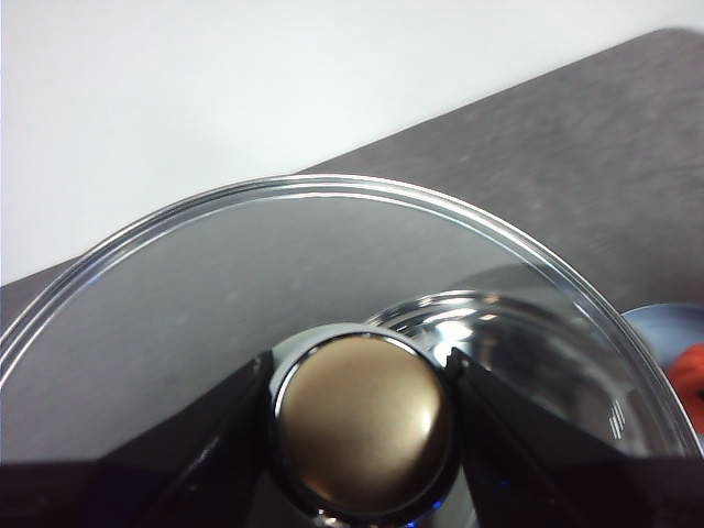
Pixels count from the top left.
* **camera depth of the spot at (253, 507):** 105 millimeters.
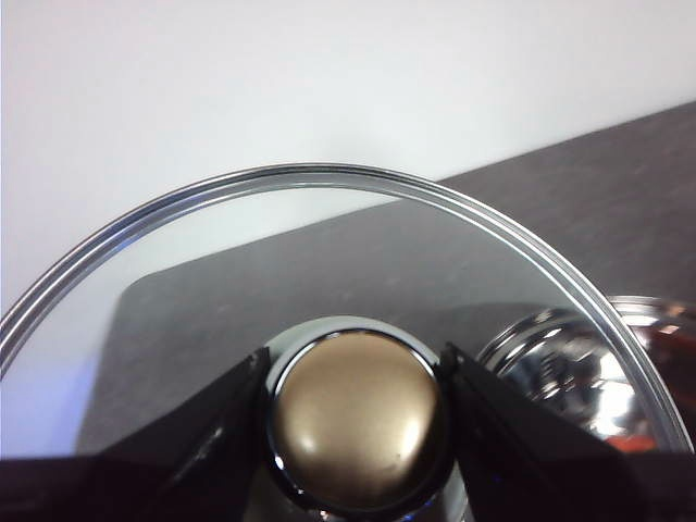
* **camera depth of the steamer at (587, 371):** 408 millimeters.
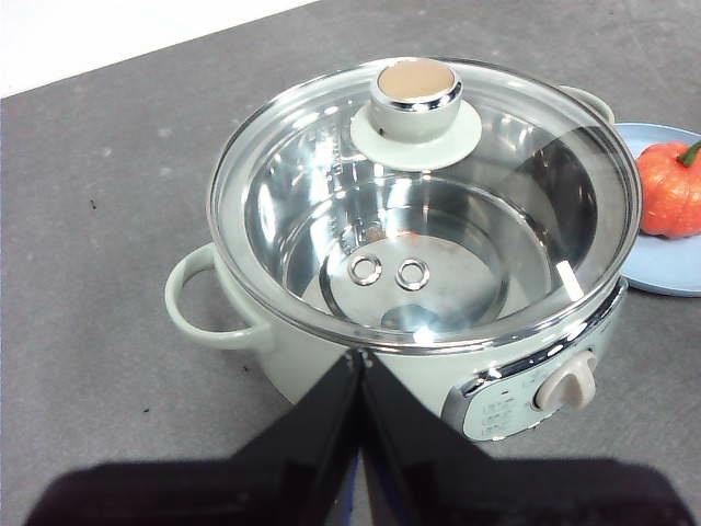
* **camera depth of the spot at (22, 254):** 472 millimeters.
